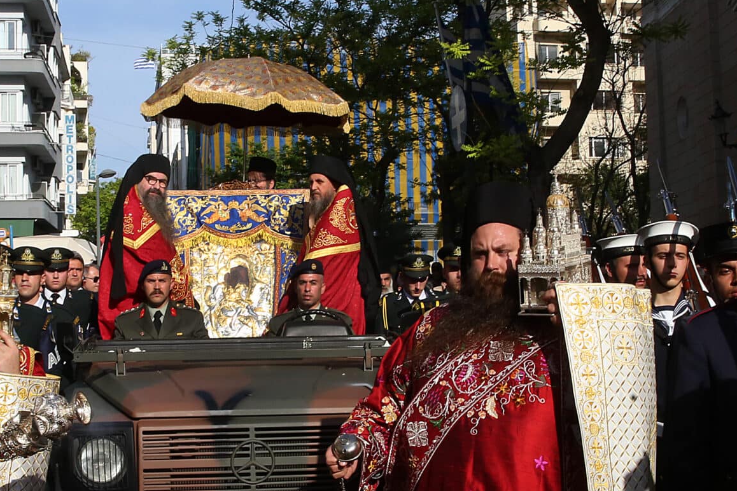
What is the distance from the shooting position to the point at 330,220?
30.7 ft

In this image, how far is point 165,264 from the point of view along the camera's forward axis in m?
8.00

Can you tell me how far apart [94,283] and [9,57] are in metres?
41.2

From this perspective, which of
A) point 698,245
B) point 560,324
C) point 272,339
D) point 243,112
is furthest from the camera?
point 243,112

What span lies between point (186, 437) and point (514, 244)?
2520 millimetres

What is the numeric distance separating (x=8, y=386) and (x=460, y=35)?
11490 mm

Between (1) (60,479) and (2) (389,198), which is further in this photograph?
(2) (389,198)

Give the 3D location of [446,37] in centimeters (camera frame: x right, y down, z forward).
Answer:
(99, -264, 1628)

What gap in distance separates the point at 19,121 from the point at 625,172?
27.0m

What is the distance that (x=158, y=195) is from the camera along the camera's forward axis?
30.9ft

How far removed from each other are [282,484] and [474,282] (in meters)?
2.32

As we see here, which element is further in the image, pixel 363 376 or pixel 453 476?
pixel 363 376

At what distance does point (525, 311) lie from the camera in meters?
3.81

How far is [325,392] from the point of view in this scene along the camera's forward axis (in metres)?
6.32

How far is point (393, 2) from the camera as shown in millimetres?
22822

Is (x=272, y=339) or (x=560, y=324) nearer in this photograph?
(x=560, y=324)

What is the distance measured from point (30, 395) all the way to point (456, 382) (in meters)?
1.34

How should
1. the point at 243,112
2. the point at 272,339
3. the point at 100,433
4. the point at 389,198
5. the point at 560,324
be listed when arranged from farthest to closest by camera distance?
the point at 389,198, the point at 243,112, the point at 272,339, the point at 100,433, the point at 560,324

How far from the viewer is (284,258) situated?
32.0ft

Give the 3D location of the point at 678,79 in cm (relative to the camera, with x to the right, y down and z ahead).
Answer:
(693, -368, 2880)

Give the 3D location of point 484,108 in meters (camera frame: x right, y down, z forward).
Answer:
(1.34, -1.57, 14.70)

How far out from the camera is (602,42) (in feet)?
42.7

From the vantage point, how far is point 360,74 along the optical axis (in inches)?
878
